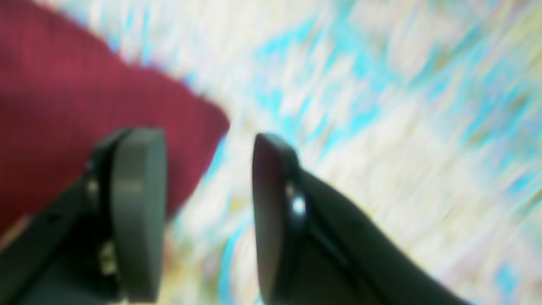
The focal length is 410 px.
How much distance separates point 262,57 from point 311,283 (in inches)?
8.06

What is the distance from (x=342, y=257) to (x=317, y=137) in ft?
0.614

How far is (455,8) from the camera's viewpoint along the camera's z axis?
1.057 feet

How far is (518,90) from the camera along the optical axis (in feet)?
1.013

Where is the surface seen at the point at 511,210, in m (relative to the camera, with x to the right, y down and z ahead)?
(0.145, 0.036, 0.276)

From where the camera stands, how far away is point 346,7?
30.1 cm

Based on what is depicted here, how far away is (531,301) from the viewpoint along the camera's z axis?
258 mm

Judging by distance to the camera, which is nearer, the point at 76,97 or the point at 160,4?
the point at 76,97

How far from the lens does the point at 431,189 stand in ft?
0.878

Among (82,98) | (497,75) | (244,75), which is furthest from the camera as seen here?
(497,75)

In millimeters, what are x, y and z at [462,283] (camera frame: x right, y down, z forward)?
(108, 76, 251)

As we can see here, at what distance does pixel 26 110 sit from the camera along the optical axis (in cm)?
22.1

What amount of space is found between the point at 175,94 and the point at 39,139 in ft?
0.278

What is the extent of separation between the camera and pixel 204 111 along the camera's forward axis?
248mm

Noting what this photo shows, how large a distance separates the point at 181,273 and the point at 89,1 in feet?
0.602

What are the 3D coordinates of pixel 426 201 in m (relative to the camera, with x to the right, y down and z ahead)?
(0.092, 0.030, 0.264)

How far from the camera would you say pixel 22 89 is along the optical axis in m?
0.225

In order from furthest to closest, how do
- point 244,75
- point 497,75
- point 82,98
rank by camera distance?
point 497,75
point 244,75
point 82,98

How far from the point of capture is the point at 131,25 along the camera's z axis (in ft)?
0.846

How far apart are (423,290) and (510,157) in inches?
10.08

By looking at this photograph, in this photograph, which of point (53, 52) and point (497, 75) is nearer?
point (53, 52)

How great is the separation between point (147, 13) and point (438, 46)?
19.7cm
